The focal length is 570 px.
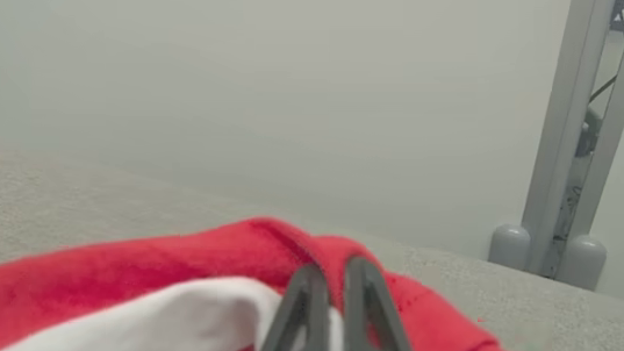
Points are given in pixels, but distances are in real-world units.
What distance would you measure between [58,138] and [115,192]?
1.685 feet

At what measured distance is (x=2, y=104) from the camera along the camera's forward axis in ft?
2.81

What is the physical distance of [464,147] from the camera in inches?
22.67

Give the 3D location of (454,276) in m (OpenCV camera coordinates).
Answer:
(0.076, 0.054, 0.302)

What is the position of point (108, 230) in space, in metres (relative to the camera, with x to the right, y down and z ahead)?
(-0.116, 0.032, 0.328)

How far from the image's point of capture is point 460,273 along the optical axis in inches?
12.04

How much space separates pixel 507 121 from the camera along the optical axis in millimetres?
548

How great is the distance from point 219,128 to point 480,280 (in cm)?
46.4

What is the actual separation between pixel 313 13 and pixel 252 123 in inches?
5.94

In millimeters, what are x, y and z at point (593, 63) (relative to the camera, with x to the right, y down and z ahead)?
(243, -97, 500)

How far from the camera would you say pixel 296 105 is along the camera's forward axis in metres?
0.64

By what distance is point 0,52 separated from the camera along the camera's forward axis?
81.6cm

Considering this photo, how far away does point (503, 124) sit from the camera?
1.806 feet

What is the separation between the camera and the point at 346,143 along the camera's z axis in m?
0.63

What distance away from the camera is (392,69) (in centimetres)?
57.7

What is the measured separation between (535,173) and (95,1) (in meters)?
0.54

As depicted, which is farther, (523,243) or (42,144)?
(42,144)

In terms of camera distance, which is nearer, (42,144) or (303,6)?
(303,6)

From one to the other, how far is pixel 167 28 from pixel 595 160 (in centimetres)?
47.7

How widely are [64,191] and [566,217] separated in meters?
0.46
